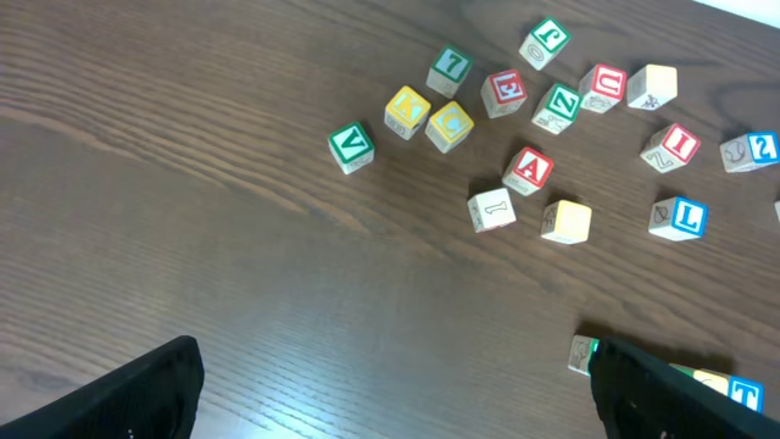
- Considering the location of the yellow cube at (x=451, y=123), what displacement along the camera's left/right, up/down and forward/back would the block at (x=549, y=38) need to reach it? I need it in mm. Positive means right and down and forward. Answer in JSON.
- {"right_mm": -95, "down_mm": 86, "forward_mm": -22}
- Does the yellow cube at (x=451, y=123) measure less than 20 millimetres in width? Answer in JSON.
- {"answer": false}
